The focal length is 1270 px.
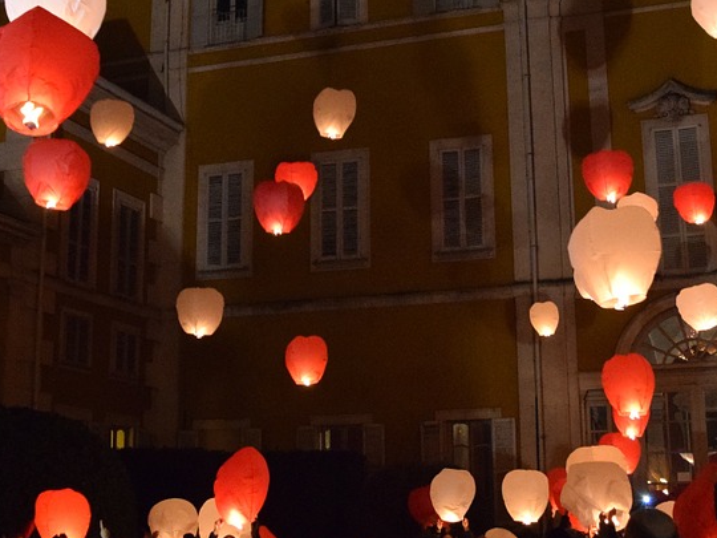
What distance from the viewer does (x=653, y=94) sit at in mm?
20721

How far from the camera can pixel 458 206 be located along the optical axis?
21713 mm

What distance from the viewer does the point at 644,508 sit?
474cm

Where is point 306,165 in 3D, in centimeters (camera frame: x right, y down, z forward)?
(-80, -158, 1926)

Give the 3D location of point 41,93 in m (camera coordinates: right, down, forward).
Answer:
(-2.25, -1.24, 8.96)

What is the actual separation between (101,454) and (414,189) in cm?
887

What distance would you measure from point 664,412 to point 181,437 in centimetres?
828

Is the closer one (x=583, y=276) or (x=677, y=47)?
(x=583, y=276)

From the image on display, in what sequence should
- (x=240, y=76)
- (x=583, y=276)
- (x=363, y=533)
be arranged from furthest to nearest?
(x=240, y=76) > (x=363, y=533) > (x=583, y=276)

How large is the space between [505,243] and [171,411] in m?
6.60

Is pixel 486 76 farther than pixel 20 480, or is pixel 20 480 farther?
pixel 486 76

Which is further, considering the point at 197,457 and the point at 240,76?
the point at 240,76

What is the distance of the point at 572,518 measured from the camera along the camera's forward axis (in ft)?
47.3

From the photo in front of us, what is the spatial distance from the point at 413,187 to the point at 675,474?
6341 mm

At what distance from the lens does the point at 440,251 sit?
70.9ft

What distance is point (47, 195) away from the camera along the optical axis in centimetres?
1375

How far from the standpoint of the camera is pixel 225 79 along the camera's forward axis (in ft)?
76.2

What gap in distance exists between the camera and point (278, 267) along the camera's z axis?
2248cm

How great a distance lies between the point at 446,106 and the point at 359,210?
2.37 meters

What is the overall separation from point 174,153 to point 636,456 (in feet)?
35.1

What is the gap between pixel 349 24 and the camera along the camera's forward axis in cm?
2259

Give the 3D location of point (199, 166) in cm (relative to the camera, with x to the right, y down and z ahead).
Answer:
(-290, -187, 2317)

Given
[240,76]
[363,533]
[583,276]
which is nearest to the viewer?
[583,276]
